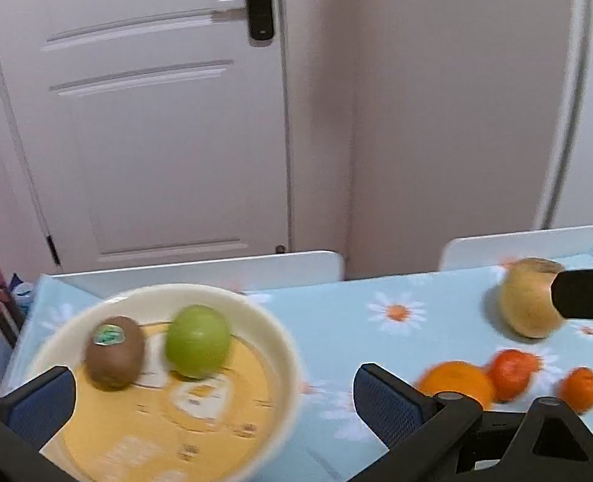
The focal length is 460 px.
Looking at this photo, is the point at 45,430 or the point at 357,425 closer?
the point at 45,430

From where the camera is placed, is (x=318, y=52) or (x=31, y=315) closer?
(x=31, y=315)

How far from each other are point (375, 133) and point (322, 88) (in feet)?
0.69

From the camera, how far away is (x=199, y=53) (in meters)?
1.10

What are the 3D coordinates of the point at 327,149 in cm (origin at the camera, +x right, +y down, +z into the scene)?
(9.4, -26.6, 132.3)

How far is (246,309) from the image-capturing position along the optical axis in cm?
35.9

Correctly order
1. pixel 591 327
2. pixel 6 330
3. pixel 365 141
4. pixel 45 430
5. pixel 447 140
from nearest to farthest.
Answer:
pixel 45 430, pixel 591 327, pixel 6 330, pixel 447 140, pixel 365 141

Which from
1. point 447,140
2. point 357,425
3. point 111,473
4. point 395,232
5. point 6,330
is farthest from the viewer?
point 395,232

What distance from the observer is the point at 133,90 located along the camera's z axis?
44.18 inches

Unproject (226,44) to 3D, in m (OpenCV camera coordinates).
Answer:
(-0.163, -0.512, 1.104)

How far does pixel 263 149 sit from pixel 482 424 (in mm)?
1240

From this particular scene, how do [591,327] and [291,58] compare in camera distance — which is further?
[291,58]

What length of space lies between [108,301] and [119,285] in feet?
0.10

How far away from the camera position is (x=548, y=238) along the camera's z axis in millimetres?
453

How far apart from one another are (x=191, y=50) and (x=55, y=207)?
63.2 cm

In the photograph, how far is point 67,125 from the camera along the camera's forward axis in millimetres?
1130

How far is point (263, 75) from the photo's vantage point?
3.828ft

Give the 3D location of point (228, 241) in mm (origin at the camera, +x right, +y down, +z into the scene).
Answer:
(-214, 0, 1446)

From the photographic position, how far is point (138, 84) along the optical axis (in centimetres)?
111.5

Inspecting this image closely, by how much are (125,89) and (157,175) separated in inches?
10.69

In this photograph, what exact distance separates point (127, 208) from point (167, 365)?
107.0cm

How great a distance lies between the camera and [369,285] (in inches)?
16.88

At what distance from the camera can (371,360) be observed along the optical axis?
0.36 metres
